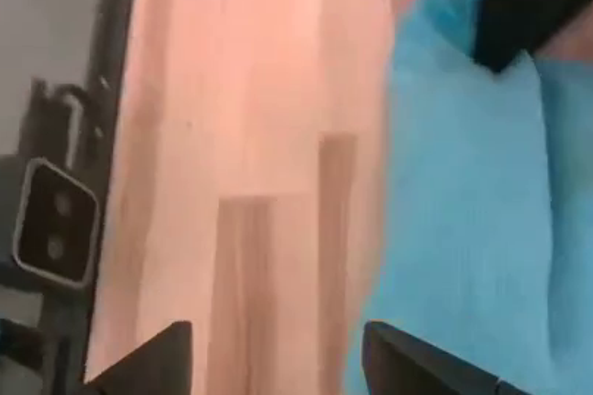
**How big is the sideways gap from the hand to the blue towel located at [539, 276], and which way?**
right by 9.9 cm

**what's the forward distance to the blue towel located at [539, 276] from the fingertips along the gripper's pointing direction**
around 5.9 cm

